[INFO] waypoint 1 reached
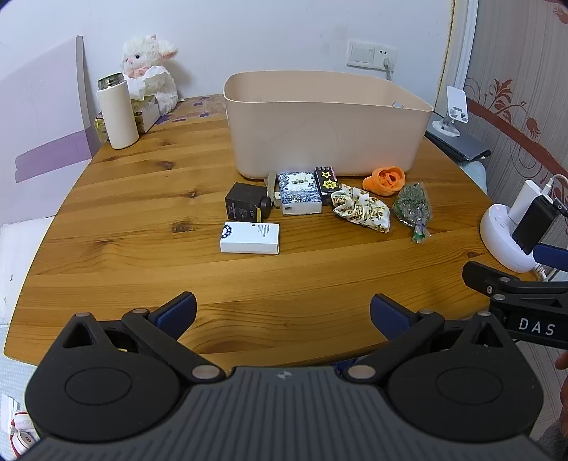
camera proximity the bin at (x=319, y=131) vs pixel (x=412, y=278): pixel (x=412, y=278)
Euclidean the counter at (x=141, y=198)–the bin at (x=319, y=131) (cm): 26.0
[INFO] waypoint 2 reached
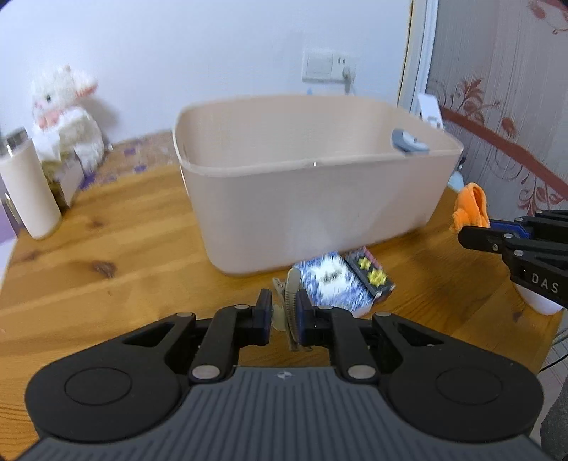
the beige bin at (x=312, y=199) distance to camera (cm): 19.5
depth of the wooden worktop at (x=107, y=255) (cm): 25.4
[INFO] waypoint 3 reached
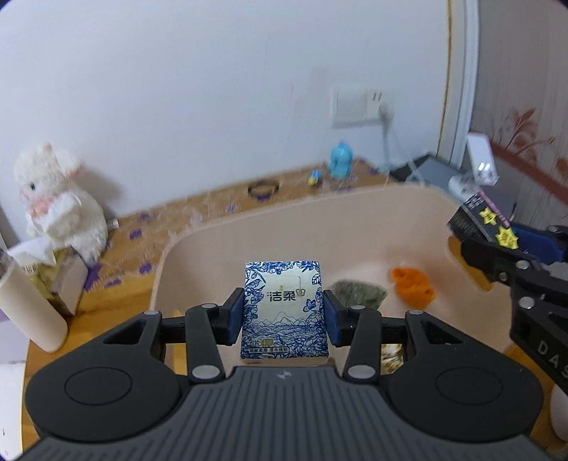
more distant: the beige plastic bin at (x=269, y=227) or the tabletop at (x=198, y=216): tabletop
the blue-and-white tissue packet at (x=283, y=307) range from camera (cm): 13.7
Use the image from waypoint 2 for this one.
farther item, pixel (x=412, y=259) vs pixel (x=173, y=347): pixel (x=412, y=259)
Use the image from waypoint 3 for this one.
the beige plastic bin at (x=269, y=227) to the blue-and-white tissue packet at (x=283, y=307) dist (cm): 12.7
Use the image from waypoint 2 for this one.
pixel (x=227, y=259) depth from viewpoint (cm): 22.2
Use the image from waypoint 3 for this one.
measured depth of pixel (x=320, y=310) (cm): 13.6
